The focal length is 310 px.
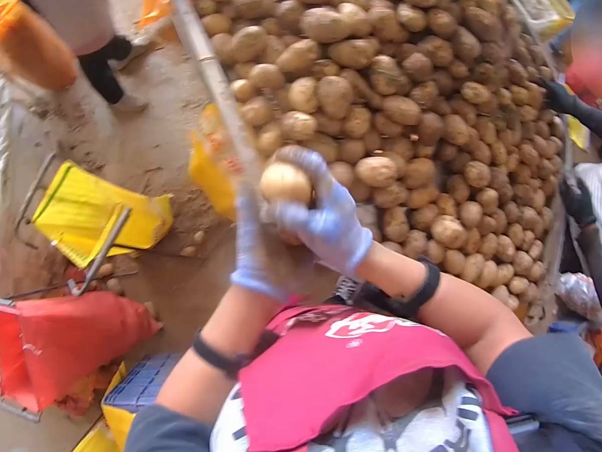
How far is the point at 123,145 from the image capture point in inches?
50.44

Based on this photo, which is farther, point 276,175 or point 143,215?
point 143,215

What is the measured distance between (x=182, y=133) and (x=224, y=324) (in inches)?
50.16

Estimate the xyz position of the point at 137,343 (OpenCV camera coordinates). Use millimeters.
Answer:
(-662, 505, 1090)

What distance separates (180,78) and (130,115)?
1.036ft

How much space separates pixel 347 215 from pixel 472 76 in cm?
47.5

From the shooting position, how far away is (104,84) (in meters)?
1.103

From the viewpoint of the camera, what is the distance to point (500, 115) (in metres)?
0.564

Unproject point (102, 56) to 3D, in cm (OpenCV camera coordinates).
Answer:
(-89.1, -79.2, 104.8)

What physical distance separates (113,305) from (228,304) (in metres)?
0.966

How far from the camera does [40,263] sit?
36.59 inches

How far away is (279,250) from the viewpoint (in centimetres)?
32.8

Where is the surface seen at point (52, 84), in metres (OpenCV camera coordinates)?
(-1.341, -0.782, 1.150)

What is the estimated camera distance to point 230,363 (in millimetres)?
307

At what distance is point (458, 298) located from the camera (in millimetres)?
302

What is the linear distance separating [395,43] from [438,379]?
1.760 ft

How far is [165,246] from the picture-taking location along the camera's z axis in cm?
128.1

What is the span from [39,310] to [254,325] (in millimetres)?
736

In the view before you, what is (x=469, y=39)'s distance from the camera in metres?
0.446
